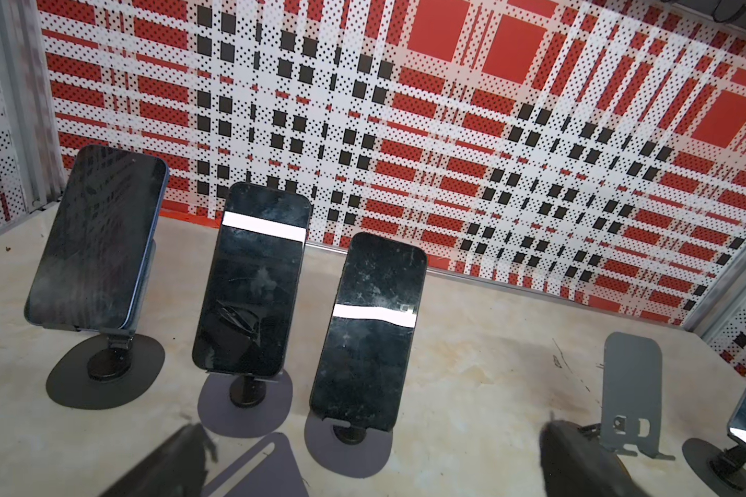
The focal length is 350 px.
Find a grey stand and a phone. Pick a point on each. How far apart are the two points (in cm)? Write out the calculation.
Grey stand: at (232, 420), depth ≈ 31.2 cm
Phone: at (246, 316), depth ≈ 29.0 cm
Difference across the image ≈ 9.3 cm
Depth difference = 31.2 - 29.0 = 2.2 cm
Distance = √(difference across the image² + depth difference²) = √(9.3² + 2.2²) = 9.6 cm
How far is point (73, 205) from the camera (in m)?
0.293
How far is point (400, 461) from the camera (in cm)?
32.1
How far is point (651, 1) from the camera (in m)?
0.462
